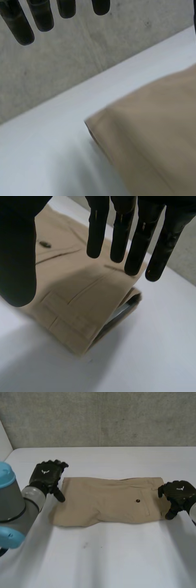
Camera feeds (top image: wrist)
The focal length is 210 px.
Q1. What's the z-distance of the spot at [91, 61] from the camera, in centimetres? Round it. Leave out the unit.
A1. 66

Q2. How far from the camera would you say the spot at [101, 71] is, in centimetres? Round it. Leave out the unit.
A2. 67

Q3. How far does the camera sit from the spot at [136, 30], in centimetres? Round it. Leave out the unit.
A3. 68

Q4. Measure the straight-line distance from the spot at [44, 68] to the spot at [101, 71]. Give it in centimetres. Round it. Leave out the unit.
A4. 17

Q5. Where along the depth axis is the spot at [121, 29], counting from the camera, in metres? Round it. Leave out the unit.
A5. 0.66

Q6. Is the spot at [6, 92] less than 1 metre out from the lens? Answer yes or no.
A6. Yes.

